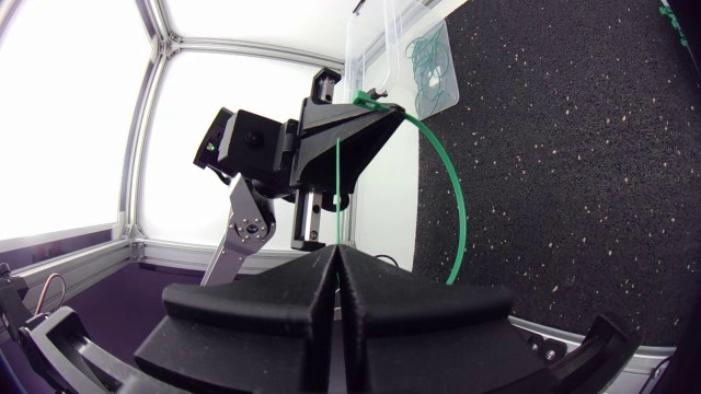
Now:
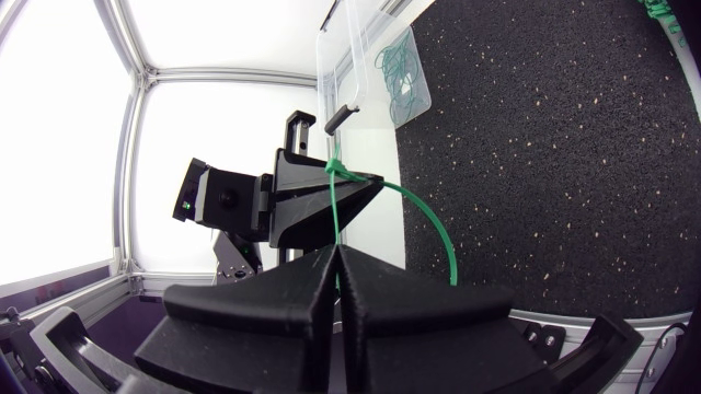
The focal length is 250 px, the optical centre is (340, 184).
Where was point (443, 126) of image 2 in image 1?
[468, 123]
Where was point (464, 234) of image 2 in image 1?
[478, 235]
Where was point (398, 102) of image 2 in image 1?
[424, 93]
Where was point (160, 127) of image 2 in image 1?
[179, 95]
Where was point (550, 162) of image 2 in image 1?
[573, 173]
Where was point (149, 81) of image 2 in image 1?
[172, 48]
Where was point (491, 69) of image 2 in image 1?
[523, 72]
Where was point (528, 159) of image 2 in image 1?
[551, 167]
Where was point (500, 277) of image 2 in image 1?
[508, 283]
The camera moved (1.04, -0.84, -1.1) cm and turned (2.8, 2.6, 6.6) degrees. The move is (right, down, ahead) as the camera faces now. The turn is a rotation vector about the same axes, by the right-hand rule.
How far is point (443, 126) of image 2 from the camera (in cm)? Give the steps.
In image 1: (468, 123)
Lens distortion: too large to triangulate
Depth by eye: about 42.4 cm
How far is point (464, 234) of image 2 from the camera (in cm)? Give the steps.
In image 1: (478, 235)
Lens distortion: too large to triangulate
Depth by eye: about 37.9 cm
